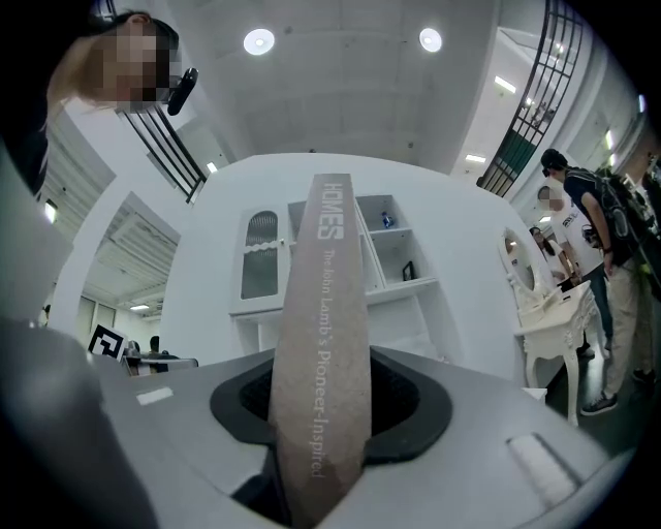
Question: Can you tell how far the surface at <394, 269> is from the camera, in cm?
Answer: I'd say 100.6 cm.

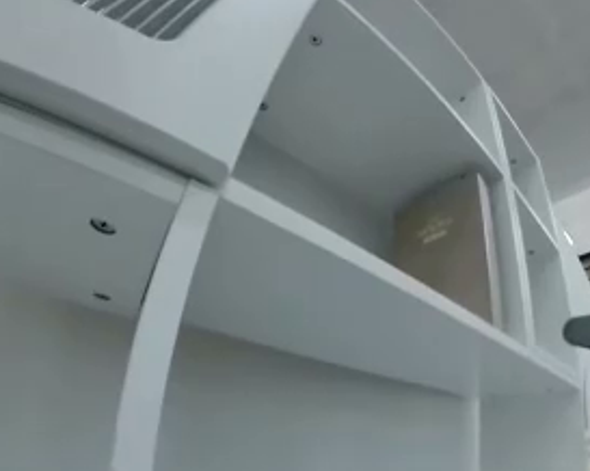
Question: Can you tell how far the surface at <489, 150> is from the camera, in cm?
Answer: I'd say 54.8 cm.

